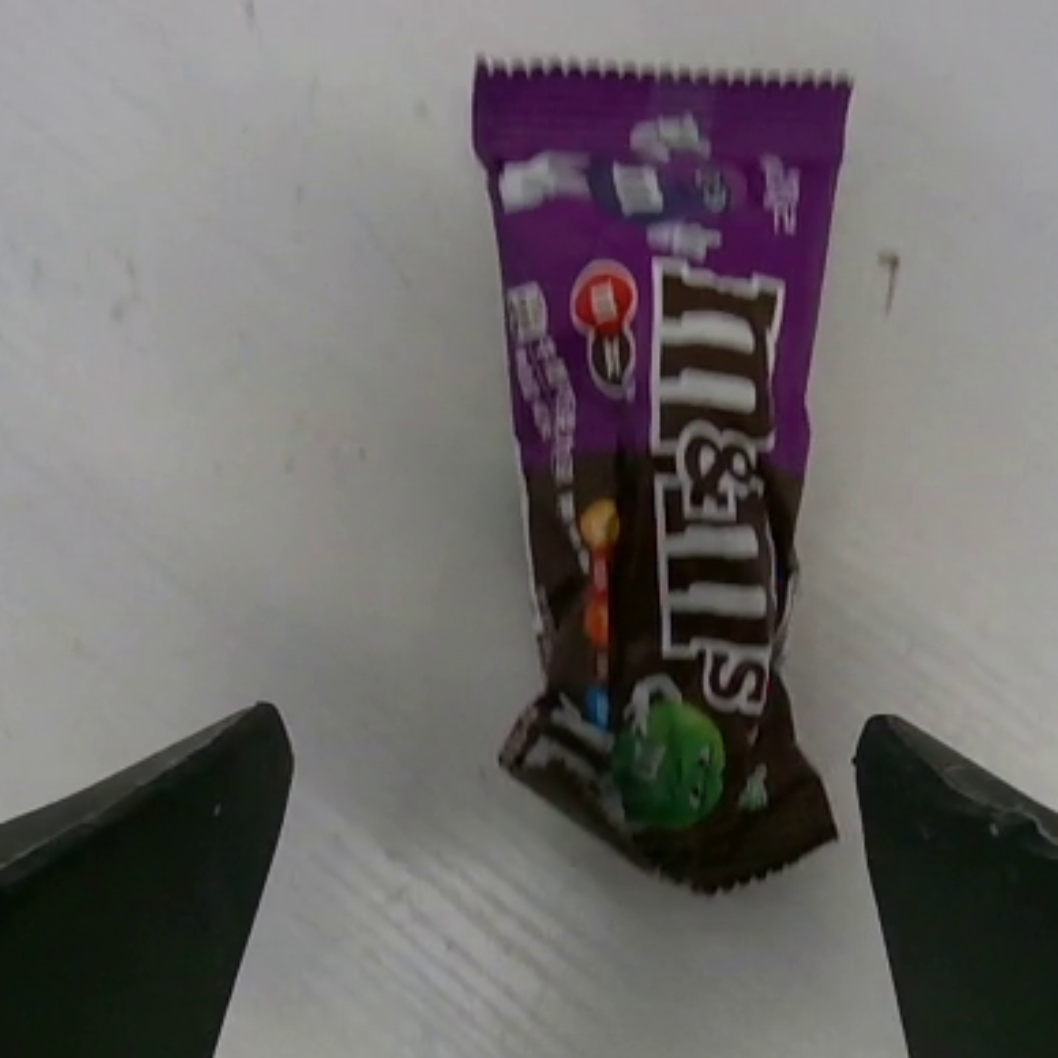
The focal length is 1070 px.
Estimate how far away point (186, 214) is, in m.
0.196
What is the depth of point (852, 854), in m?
0.192
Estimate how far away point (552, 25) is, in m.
0.190
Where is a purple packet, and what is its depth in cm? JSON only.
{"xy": [658, 194], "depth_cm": 16.9}
